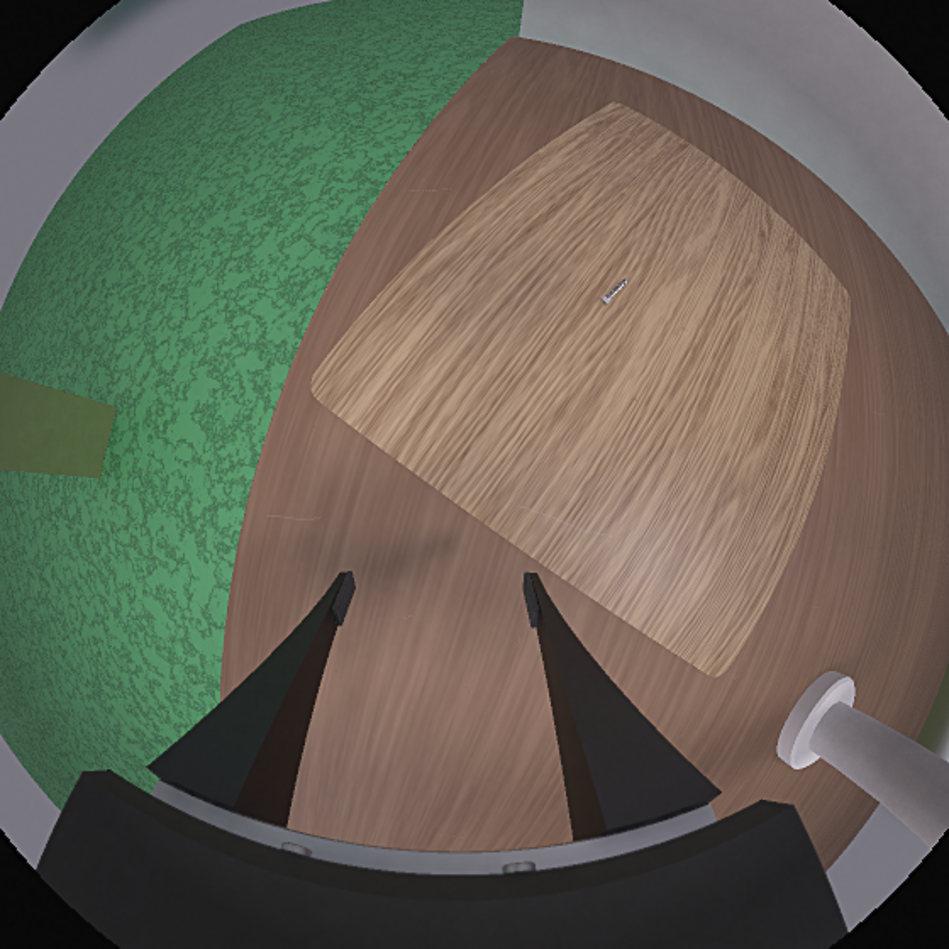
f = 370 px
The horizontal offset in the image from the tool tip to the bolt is 3.5 inches right.
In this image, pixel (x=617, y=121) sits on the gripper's right.
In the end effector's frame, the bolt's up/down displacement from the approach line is 4.2 inches up.
